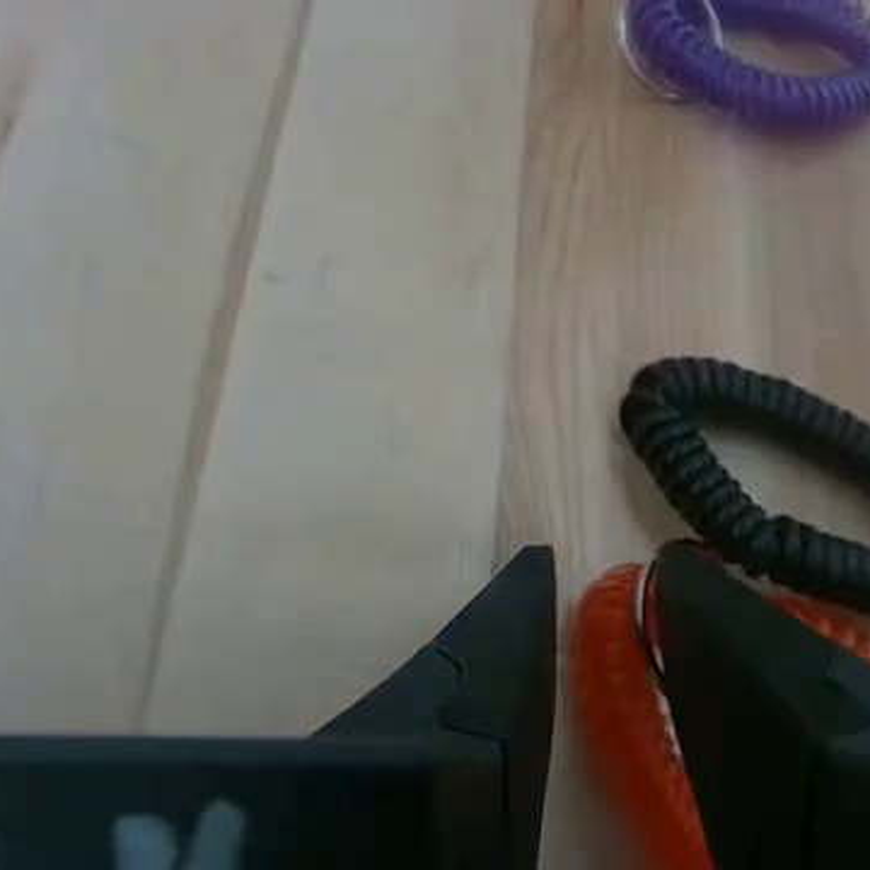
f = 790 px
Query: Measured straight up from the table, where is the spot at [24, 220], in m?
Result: It's 0.000 m up.
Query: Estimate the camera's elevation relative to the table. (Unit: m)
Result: The camera is at 0.113 m.
